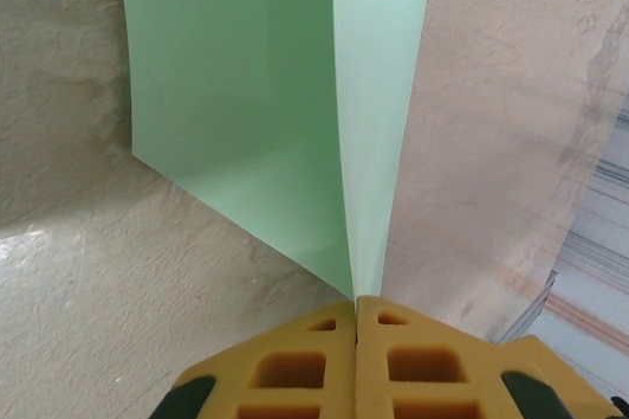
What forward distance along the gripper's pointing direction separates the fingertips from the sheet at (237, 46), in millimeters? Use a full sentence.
The fingertips would draw level with the sheet at (237, 46) after a forward move of 8 millimeters.

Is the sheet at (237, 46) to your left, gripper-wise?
yep

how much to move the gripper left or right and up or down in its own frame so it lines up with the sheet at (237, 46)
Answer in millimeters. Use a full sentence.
Aligning the claw with the sheet at (237, 46) in the gripper's frame takes 20 millimeters left and 54 millimeters up.

